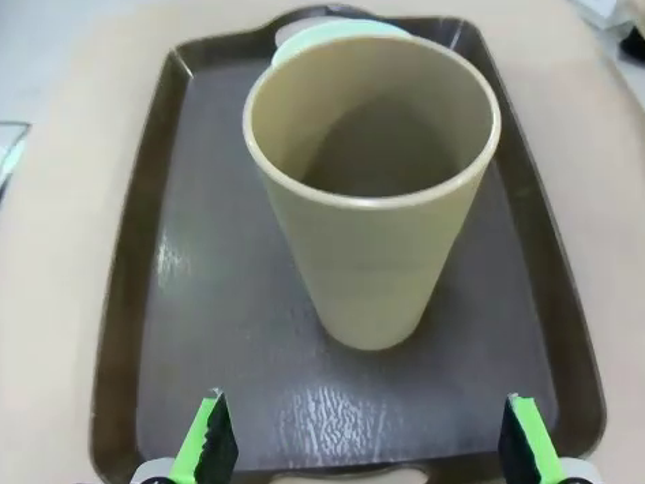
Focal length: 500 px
depth to point (x=383, y=186): 0.245 meters
3D dist point (x=317, y=291) to point (x=447, y=428): 0.110 meters
distance camera to point (x=447, y=428): 0.251 meters
